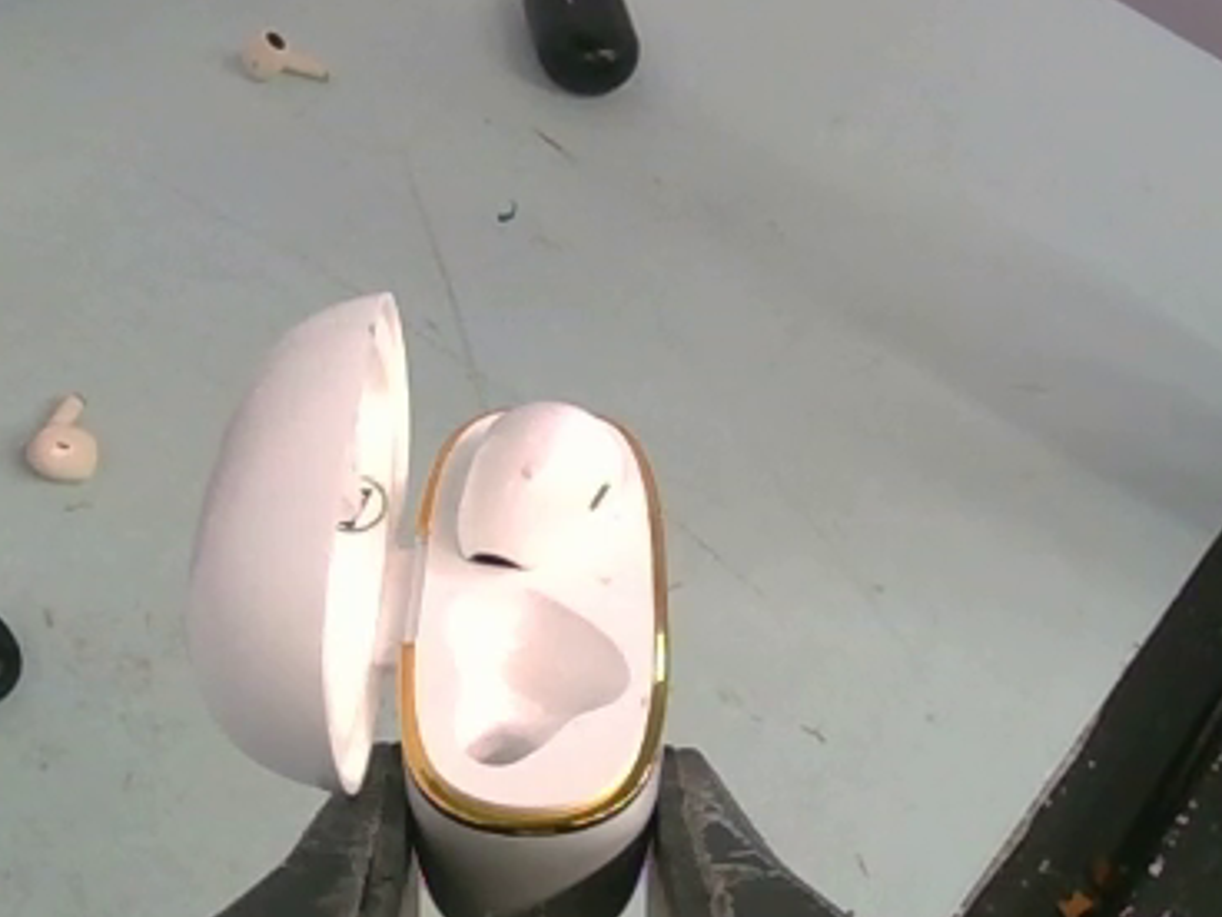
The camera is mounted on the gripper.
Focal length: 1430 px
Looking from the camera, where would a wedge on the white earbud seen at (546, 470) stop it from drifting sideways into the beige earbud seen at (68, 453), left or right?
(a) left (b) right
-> a
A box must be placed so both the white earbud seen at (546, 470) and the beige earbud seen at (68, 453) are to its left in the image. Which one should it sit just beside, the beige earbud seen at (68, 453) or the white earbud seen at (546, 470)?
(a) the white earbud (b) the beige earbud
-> a
